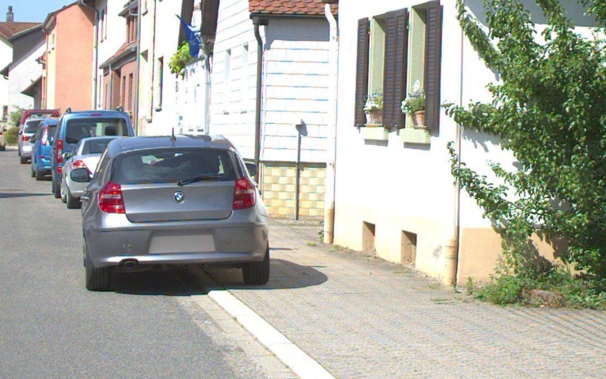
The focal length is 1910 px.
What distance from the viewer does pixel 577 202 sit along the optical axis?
17625mm

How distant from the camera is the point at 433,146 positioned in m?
19.8

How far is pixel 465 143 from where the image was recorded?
1699cm

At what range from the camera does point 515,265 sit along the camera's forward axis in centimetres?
1737

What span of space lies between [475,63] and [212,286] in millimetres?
3193

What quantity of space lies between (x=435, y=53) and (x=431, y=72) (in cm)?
22

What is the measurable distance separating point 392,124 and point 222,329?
26.4 feet

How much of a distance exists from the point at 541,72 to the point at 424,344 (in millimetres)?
4151

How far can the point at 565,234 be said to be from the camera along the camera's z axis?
17480 millimetres

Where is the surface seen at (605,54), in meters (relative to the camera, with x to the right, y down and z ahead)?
(2.65, -1.17, 16.73)

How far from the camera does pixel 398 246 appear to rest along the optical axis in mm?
21159

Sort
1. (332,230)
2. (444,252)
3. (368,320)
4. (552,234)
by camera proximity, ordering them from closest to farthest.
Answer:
1. (368,320)
2. (552,234)
3. (444,252)
4. (332,230)

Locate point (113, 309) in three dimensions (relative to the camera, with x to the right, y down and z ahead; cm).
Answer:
(-153, 97, 1540)

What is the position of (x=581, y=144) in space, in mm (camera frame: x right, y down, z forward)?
(2465, -397, 16945)

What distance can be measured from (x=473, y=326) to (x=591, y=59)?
10.2ft

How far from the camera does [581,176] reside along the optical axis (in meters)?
16.6

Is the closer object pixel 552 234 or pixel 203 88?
pixel 552 234

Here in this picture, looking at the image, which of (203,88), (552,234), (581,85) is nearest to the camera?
(581,85)

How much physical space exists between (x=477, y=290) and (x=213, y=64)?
1004 inches

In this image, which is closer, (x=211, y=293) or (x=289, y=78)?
(x=211, y=293)

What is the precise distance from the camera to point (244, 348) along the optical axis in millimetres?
12841

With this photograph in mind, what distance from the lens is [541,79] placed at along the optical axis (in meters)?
16.8

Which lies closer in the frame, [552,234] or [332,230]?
[552,234]
